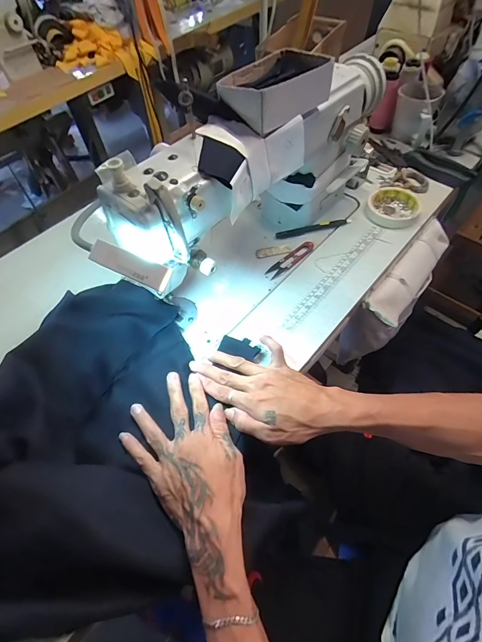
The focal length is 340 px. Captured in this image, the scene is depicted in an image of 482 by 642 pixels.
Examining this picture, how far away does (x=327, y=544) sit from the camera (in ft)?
2.093

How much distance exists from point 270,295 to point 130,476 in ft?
1.087

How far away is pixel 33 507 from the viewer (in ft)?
1.106

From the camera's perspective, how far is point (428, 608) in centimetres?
33.0

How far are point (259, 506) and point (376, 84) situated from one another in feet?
2.072

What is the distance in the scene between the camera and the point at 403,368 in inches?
27.67

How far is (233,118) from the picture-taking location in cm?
40.2

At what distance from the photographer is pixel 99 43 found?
115.3 cm

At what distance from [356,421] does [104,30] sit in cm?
148.9

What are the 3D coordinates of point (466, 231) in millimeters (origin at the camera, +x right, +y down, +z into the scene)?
(710, -282, 1074)

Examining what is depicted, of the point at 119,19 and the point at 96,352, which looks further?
the point at 119,19

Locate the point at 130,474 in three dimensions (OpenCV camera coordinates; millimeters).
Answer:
(-125, 174, 387)

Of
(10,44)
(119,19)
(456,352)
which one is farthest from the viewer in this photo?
(119,19)

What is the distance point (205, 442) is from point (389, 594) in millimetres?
346

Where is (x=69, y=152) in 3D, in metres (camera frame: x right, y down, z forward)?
(-1.097, -1.078, 2.189)

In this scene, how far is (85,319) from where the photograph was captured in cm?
49.6

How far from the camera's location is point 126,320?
1.640 feet

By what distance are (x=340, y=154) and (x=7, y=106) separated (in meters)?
1.057

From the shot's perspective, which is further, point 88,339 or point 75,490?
point 88,339

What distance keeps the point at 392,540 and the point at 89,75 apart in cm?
146.6

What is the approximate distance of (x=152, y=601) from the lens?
13.16 inches

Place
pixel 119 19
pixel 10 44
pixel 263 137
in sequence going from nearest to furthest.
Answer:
pixel 263 137
pixel 10 44
pixel 119 19

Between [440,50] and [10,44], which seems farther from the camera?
[10,44]
